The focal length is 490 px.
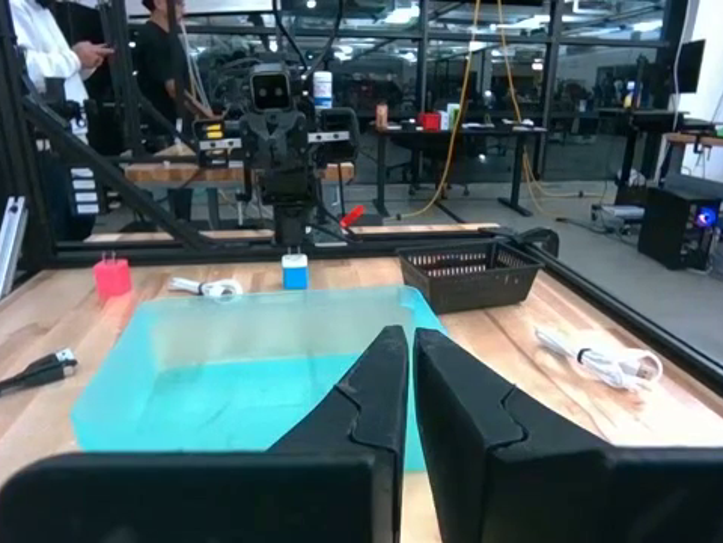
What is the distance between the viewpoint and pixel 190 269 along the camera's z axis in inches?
28.43

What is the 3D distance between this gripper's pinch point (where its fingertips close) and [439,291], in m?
0.46

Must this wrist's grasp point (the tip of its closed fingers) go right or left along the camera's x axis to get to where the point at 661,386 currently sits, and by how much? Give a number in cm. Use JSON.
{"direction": "right", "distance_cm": 25.6}

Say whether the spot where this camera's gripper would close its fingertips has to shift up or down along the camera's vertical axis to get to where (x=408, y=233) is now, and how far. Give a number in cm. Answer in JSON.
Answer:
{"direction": "up", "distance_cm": 8.3}

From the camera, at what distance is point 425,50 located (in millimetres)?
4251

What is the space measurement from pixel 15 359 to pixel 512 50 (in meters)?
4.76

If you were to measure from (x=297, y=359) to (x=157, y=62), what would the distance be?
86.18 inches

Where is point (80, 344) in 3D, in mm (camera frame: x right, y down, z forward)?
(-286, 74, 505)

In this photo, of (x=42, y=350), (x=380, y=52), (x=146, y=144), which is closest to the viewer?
(x=42, y=350)

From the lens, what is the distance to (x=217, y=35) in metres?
3.64

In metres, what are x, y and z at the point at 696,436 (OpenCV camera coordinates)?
(0.256, 0.126, 0.368)

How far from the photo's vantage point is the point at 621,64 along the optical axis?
4.56 m

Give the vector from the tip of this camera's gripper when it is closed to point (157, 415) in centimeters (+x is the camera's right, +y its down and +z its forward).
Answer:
(-17.6, 9.7, 28.8)

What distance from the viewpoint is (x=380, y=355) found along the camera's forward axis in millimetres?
90

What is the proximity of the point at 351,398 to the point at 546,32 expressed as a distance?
5.16 meters

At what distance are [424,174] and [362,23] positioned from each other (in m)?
1.40

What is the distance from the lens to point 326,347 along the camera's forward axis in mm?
489

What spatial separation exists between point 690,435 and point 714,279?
124.73 inches

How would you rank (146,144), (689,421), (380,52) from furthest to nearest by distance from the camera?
(380,52)
(146,144)
(689,421)

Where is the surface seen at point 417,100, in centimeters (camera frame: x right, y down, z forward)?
(50.1, -151.4, 433.7)

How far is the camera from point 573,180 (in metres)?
4.72

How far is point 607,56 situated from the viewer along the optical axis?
14.863 ft

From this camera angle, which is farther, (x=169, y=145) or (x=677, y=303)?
(x=677, y=303)

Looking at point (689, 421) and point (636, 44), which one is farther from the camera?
point (636, 44)

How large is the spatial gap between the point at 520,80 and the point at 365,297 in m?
4.58

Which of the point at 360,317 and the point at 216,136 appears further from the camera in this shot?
the point at 216,136

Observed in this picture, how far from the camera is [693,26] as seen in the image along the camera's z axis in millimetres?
4225
